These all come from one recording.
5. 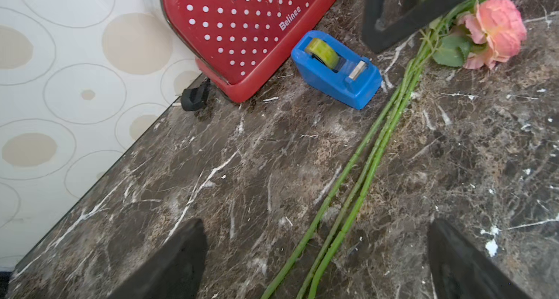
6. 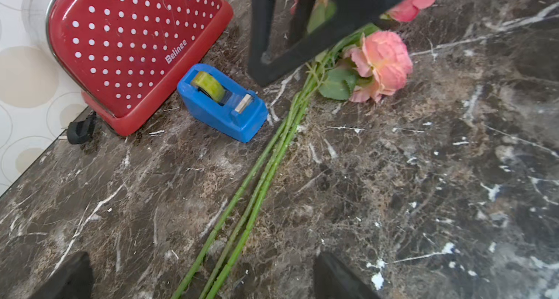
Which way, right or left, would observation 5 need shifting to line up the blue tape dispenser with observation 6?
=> Left.
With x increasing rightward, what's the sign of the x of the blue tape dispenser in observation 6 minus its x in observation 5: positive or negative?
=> Negative.
